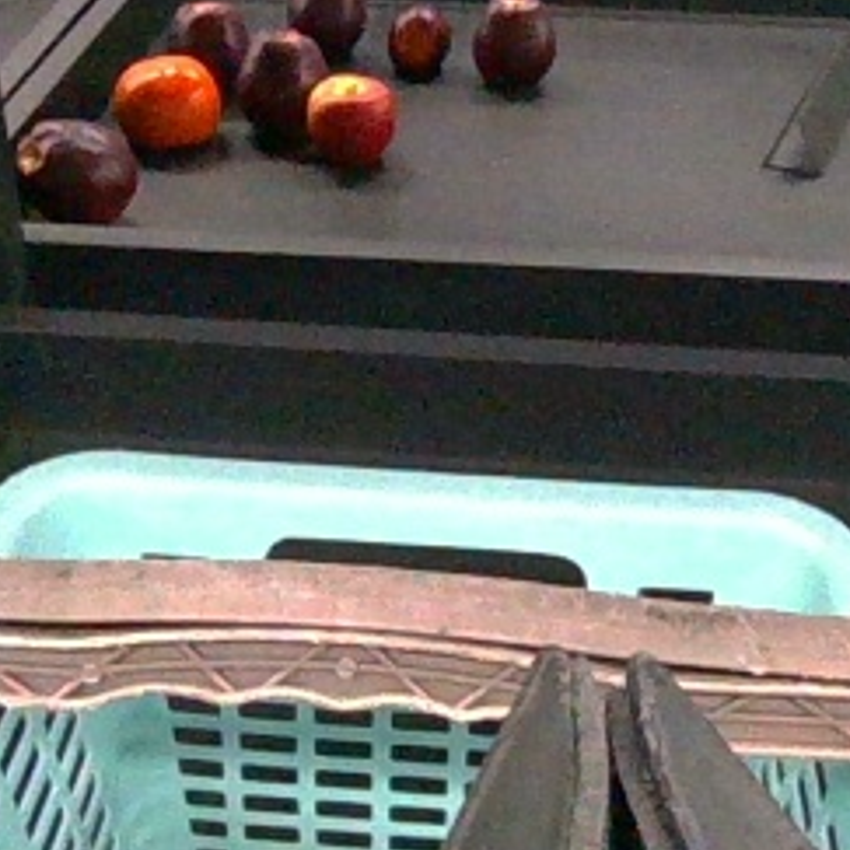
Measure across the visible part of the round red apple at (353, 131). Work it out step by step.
Actual size ≈ 7.5 cm
Edges: (353, 75), (353, 166)
Size in the image = 166 - 75 = 91 px
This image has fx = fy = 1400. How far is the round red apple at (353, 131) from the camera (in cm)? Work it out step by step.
Depth = focal length × actual size / size in the image = 1400 × 7.5 / 91 = 115.4 cm
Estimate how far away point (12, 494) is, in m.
0.456
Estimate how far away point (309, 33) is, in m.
1.356
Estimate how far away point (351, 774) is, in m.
0.513
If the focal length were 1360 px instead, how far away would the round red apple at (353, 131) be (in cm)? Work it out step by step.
Depth = focal length × actual size / size in the image = 1360 × 7.5 / 91 = 112.1 cm
